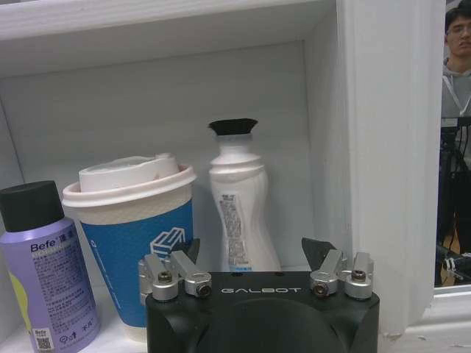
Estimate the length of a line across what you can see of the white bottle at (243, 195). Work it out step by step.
True span ≈ 3.9 cm
Edge pixels: (214, 200), (267, 192)
Span in the image = √((267 − 214)² + (200 − 192)²) = 54 px
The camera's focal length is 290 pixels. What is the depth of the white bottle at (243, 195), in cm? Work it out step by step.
Depth = focal length × true span ÷ span in the image = 290 × 3.9 ÷ 54 = 20.9 cm
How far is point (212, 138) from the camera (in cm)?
26.0
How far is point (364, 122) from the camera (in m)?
0.151
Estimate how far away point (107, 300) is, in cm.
26.3
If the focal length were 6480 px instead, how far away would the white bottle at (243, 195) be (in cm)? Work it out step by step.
Depth = focal length × true span ÷ span in the image = 6480 × 3.9 ÷ 54 = 468.0 cm
